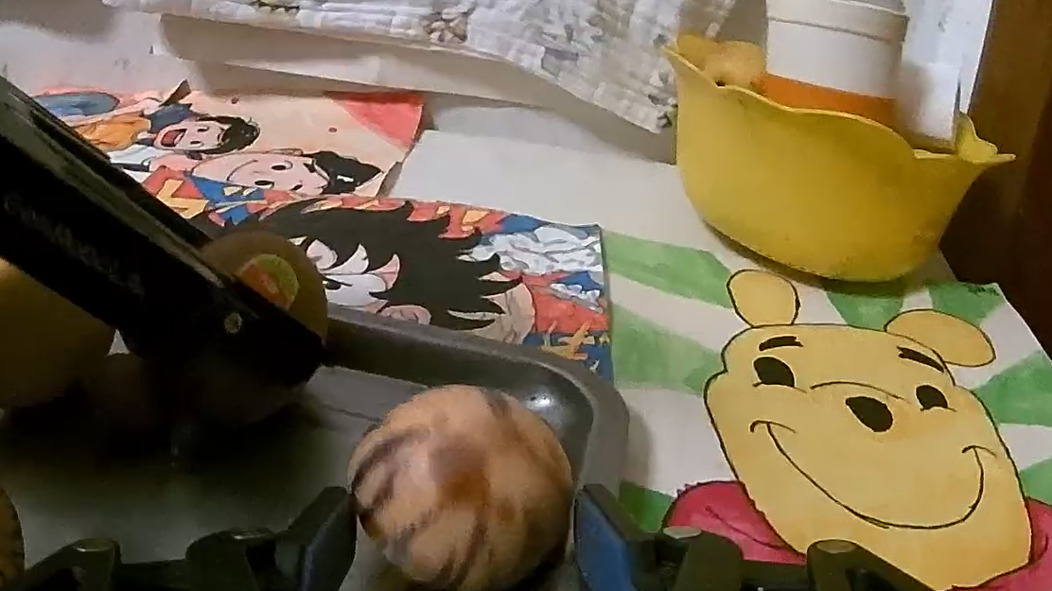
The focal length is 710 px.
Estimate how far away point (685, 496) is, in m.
0.212
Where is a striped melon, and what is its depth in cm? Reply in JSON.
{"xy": [458, 500], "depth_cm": 13.2}
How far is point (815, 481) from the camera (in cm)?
22.9
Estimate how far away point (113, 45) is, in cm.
51.8
